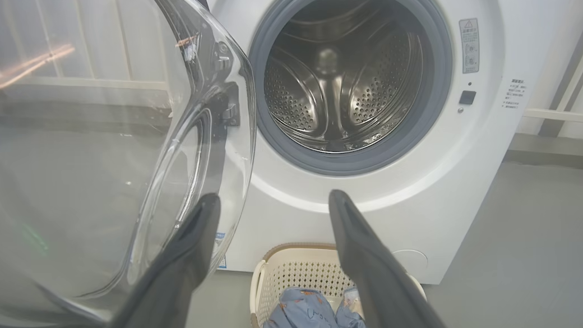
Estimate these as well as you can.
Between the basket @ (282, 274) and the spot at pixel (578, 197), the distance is 1251mm.
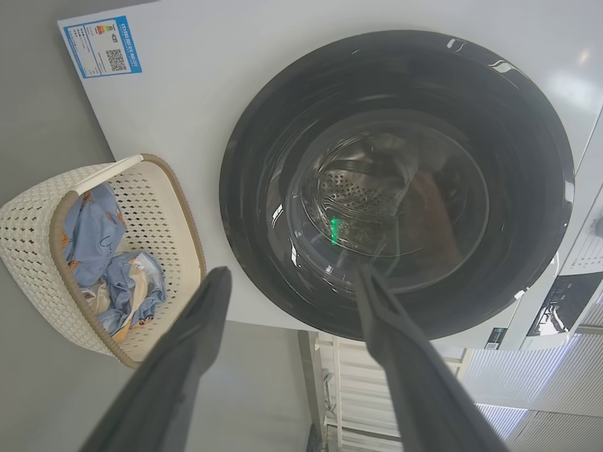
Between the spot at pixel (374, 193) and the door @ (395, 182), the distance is 39mm.
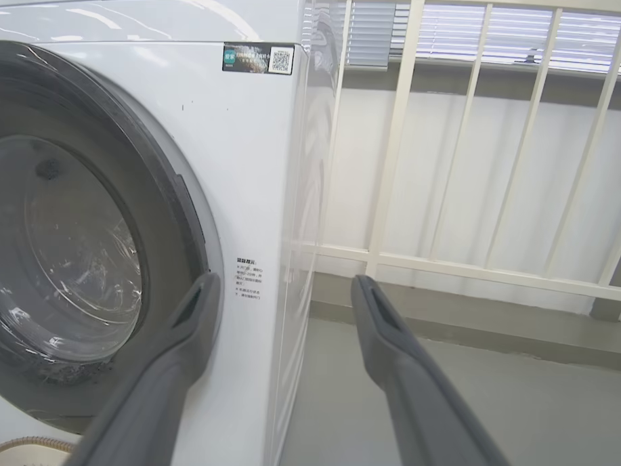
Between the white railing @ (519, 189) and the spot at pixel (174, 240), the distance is 1127mm.
